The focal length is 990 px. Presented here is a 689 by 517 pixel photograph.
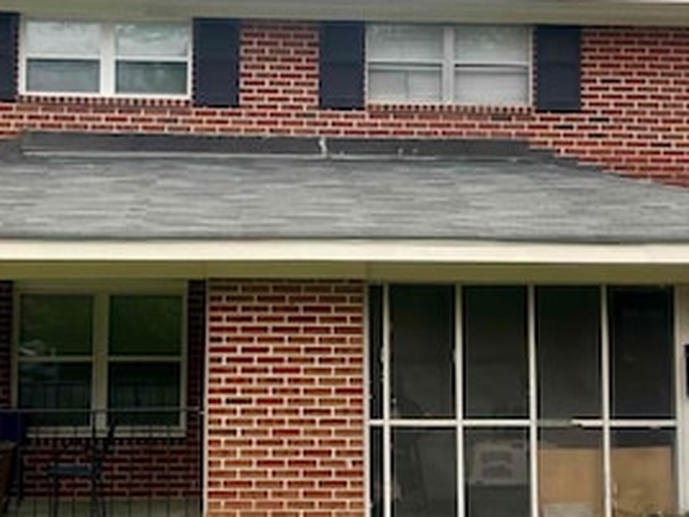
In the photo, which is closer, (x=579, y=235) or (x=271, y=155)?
(x=579, y=235)

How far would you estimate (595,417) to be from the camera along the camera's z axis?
8357mm

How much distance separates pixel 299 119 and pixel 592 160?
3162 millimetres

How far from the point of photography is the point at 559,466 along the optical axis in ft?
27.3

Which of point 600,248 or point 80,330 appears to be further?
point 80,330

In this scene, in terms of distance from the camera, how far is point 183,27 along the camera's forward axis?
10.4 metres

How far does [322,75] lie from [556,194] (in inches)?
115

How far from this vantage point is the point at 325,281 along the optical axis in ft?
26.6

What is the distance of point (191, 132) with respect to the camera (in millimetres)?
10326

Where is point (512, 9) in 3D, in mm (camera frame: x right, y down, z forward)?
(1763, -2630, 10481)

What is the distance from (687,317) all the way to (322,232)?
325 cm

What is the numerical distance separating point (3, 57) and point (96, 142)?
1.31 metres

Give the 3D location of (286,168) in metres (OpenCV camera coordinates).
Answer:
(-0.58, -0.90, 9.80)

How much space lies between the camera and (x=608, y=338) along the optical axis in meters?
8.42

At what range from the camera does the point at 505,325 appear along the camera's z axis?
27.2 feet

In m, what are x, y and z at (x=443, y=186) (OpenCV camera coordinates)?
(0.91, -0.67, 9.27)

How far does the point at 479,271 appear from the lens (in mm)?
8046

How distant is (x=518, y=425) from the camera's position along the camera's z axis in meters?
8.25

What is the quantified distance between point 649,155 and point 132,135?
5.51 meters

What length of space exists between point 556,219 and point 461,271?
88 centimetres

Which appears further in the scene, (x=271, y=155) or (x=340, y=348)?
(x=271, y=155)
